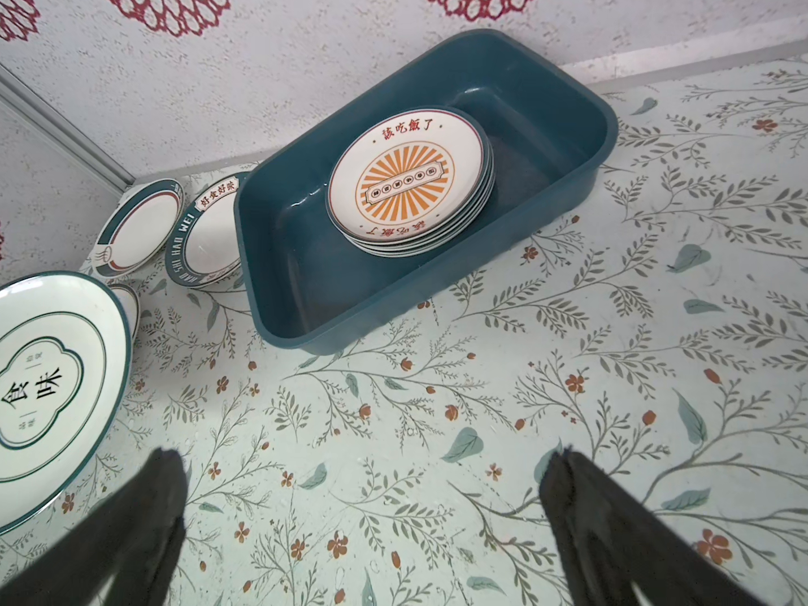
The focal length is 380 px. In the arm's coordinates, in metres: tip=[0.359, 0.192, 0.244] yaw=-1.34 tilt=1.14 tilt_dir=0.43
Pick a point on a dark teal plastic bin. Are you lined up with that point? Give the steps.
Dark teal plastic bin: at (326, 291)
Spot straight below the gripper: (501, 523)
Gap right in the image ≈ -0.143 m
Gap up in the image ≈ 0.203 m
Image right, in the arm's axes = (cos(yaw), sin(yaw)) = (cos(-1.34), sin(-1.34)) = (0.229, -0.973)
Image up, in the arm's axes = (-sin(yaw), cos(yaw)) = (0.973, 0.229)
Move = gap right * image right + gap up * image up = -0.143 * (0.229, -0.973) + 0.203 * (0.973, 0.229) = (0.165, 0.186) m
New position = tip + move = (0.359, 0.192) + (0.165, 0.186) = (0.524, 0.378) m
Length of the move = sqrt(0.165^2 + 0.186^2) = 0.249 m
Lined up (within 0.02 m)? 0.249 >= 0.02, so no
